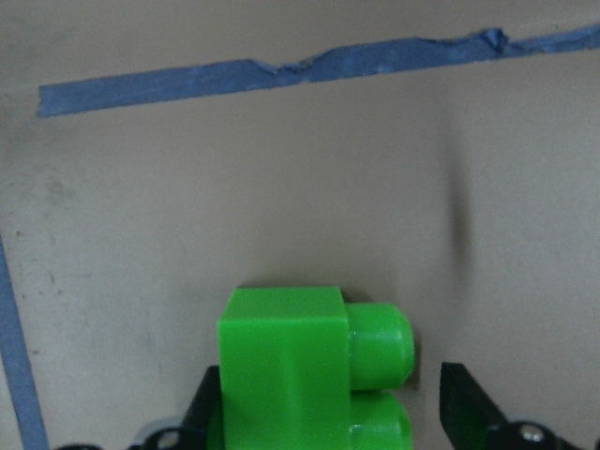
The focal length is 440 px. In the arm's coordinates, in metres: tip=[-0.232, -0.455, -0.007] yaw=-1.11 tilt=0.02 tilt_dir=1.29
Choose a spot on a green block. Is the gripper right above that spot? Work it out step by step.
Green block: at (298, 349)
Where the gripper would land: (334, 381)
Gap right in the picture ≈ -0.011 m
Gap up in the picture ≈ 0.025 m
Picture right, in the arm's axes = (cos(yaw), sin(yaw)) = (cos(-1.11), sin(-1.11)) = (0.445, -0.896)
Picture up, in the arm's axes = (-sin(yaw), cos(yaw)) = (0.896, 0.445)
Move = gap right × picture right + gap up × picture up = -0.011 × (0.445, -0.896) + 0.025 × (0.896, 0.445) = (0.018, 0.021) m
Goal = tip + move = (-0.232, -0.455) + (0.018, 0.021) = (-0.214, -0.434) m
Length of the move = √(0.018² + 0.021²) = 0.028 m
Lined up (within 0.02 m)? 0.028 ≥ 0.02, so no
